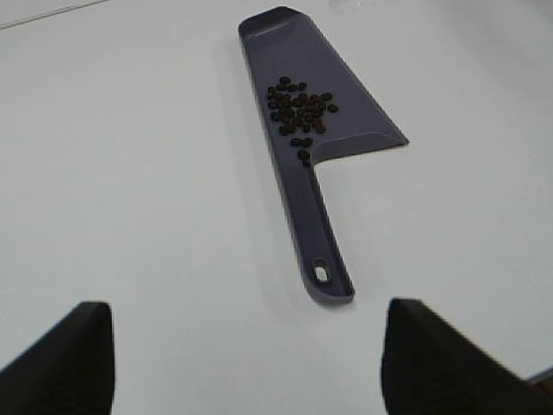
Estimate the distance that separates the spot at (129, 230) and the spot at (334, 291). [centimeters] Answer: That's roughly 16.8 cm.
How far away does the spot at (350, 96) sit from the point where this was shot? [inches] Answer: Looks like 21.7 in.
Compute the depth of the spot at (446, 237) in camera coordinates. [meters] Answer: I'd estimate 0.448 m.
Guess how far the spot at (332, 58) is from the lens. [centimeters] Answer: Maybe 58.7 cm.
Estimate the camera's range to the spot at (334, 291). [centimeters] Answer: Close to 41.7 cm.
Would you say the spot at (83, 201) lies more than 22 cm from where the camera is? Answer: yes
